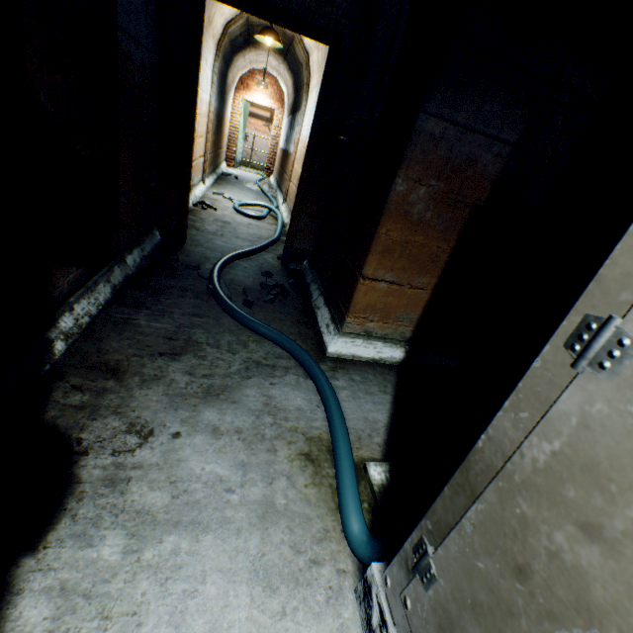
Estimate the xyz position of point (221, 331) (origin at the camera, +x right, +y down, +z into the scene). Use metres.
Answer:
(-0.67, 0.11, 2.23)

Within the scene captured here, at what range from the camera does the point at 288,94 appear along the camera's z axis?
934cm

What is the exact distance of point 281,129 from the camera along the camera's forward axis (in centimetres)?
1083

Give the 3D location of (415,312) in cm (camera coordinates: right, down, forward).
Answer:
(74, -3, 237)

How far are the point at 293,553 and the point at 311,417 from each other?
2.20 feet

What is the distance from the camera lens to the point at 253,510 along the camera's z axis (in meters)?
1.23

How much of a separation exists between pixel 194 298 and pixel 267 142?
593 inches

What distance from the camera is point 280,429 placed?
5.28 feet

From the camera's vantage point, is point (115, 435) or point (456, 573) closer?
point (456, 573)

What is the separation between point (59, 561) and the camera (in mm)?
953

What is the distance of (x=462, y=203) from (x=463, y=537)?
74.7 inches

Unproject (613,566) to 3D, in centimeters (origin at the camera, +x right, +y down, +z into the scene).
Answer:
(40, 33, 42)

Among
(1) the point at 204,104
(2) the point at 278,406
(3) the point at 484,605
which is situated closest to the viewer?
(3) the point at 484,605

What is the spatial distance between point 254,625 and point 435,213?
2128mm

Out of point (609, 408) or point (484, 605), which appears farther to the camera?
point (484, 605)

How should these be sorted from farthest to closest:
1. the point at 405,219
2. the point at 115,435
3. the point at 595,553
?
1. the point at 405,219
2. the point at 115,435
3. the point at 595,553

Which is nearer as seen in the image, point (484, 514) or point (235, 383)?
point (484, 514)

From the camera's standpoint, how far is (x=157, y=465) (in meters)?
1.28

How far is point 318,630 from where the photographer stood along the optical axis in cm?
97

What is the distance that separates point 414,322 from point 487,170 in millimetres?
1098

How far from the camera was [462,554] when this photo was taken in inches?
26.0

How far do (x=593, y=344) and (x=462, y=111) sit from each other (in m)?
1.77

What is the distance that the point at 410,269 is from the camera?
219 centimetres
